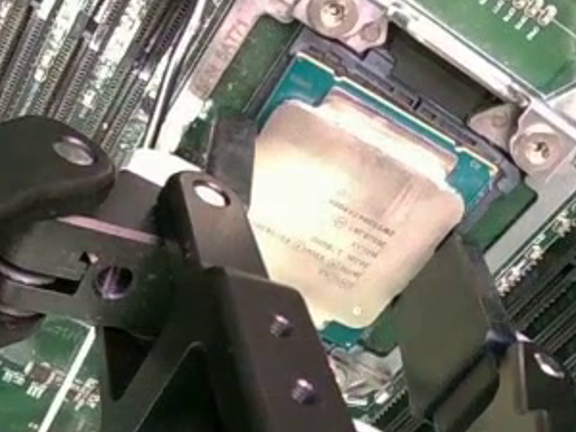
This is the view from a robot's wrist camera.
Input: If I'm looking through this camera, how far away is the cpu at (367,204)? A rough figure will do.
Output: 15 cm
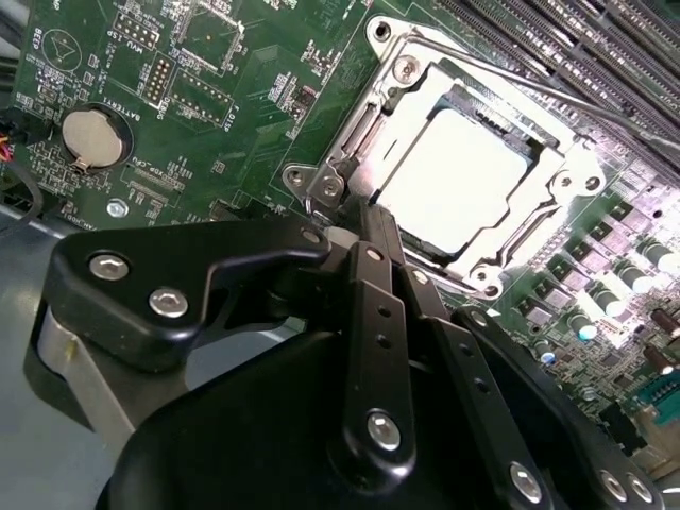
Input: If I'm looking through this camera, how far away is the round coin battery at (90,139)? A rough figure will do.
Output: 14 cm
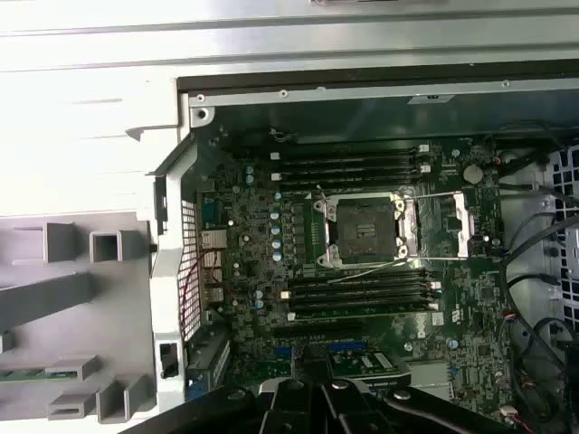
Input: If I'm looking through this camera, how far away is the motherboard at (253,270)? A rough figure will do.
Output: 36 cm
